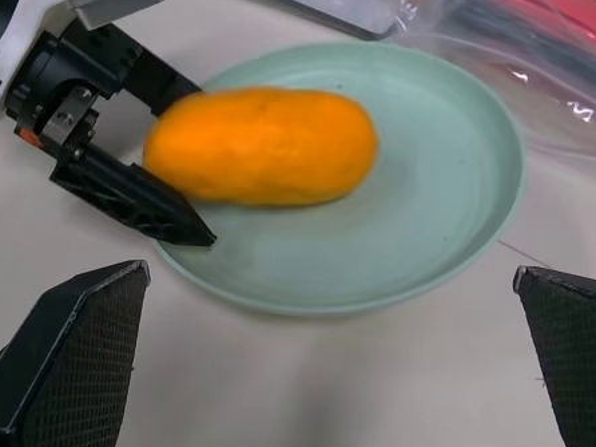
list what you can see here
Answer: orange fruit-like object, pale green plate, black robot gripper, clear plastic, white table, dark gripper fingers at the edges
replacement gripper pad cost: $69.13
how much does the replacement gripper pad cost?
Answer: The replacement gripper pad costs $69.13.
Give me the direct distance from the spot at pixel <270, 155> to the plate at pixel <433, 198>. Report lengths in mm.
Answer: 100 millimetres
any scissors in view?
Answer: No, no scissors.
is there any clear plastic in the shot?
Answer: Yes, there's some clear plastic near the top right.
